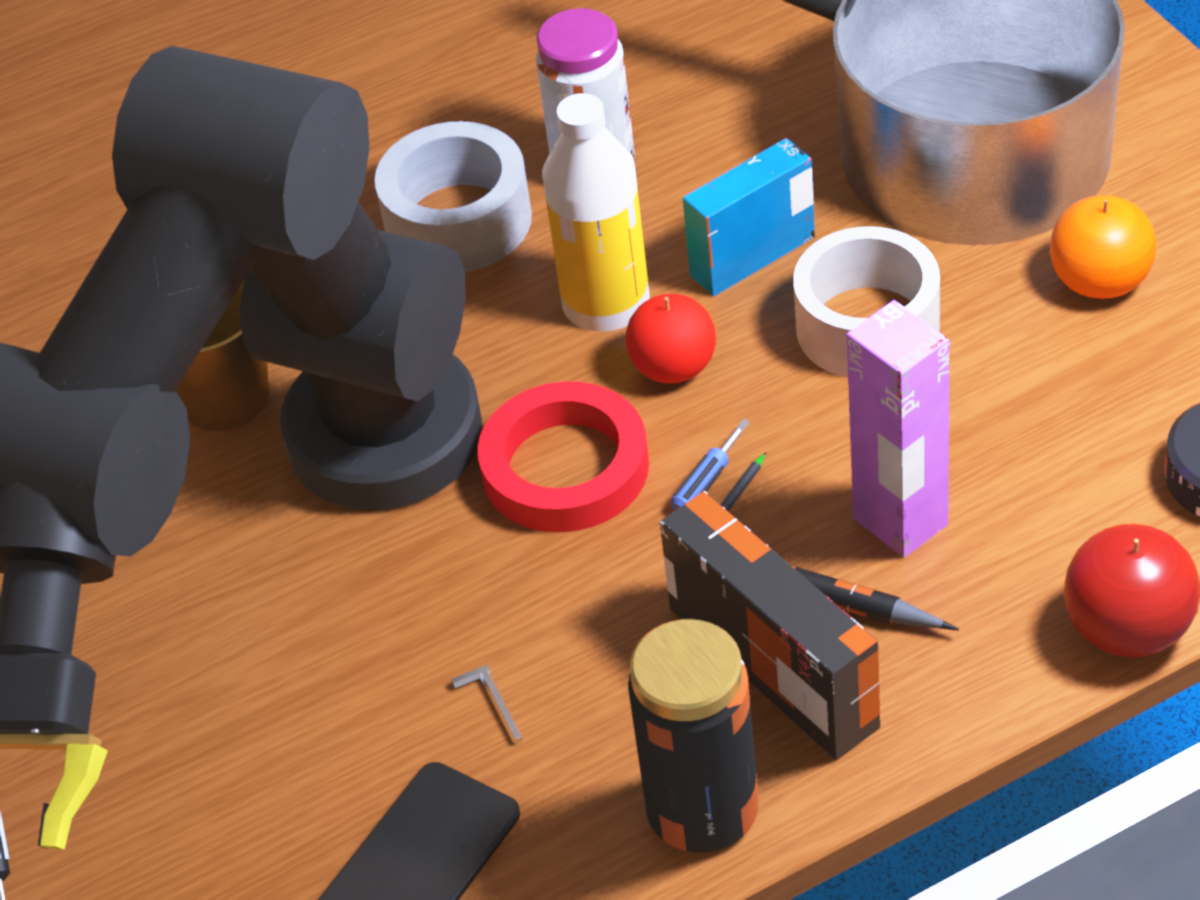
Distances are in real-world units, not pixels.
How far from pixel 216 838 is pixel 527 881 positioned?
7.61 inches

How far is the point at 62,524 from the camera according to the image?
1469 millimetres

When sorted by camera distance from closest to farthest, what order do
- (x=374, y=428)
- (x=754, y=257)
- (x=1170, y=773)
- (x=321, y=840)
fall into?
(x=1170, y=773) → (x=321, y=840) → (x=374, y=428) → (x=754, y=257)

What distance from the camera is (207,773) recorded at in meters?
1.62

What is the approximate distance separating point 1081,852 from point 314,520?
69.5cm

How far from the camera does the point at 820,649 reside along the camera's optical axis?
153.2 centimetres

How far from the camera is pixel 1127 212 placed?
1778 mm

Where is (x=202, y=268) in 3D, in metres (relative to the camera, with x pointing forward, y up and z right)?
(1.480, 0.101, -0.222)

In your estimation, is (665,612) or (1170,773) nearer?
(1170,773)

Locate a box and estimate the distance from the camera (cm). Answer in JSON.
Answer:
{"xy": [774, 624], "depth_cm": 154.9}

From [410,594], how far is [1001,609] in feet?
1.23

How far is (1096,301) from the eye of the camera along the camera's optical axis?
71.41 inches

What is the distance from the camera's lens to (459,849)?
156.1 centimetres

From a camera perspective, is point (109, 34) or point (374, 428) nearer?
point (374, 428)

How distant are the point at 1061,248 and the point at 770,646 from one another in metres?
0.39

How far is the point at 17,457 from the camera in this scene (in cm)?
147.2

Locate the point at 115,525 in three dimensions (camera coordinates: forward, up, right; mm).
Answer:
(1487, -42, -272)

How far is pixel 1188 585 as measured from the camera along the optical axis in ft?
5.17
